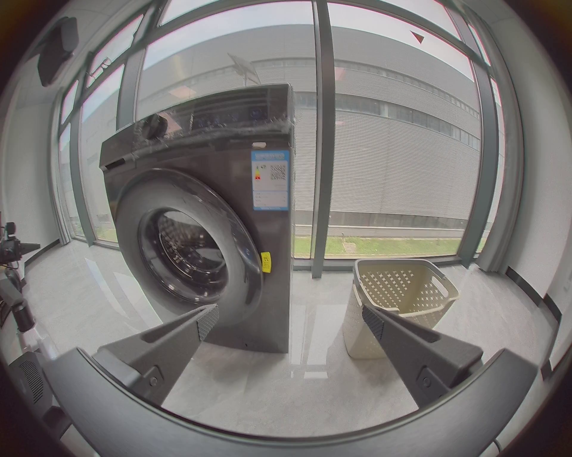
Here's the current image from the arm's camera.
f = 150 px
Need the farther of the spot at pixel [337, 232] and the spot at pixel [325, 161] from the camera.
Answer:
The more distant is the spot at pixel [337, 232].
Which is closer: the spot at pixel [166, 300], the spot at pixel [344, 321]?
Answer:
The spot at pixel [166, 300] is in front.
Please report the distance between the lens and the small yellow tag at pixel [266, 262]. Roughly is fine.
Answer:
340 mm.
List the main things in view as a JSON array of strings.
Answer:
["washing machine", "laundry basket", "gripper jaws", "large windows", "tiled floor", "building outside"]
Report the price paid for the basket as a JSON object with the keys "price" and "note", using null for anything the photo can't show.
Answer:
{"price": null, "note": "The price paid for the basket can't be told from the photo."}
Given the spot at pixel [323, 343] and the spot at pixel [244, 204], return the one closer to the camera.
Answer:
That's the spot at pixel [244, 204].
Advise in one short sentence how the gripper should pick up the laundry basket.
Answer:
Grip the basket by its upper rim and lift it slowly, keeping it level.
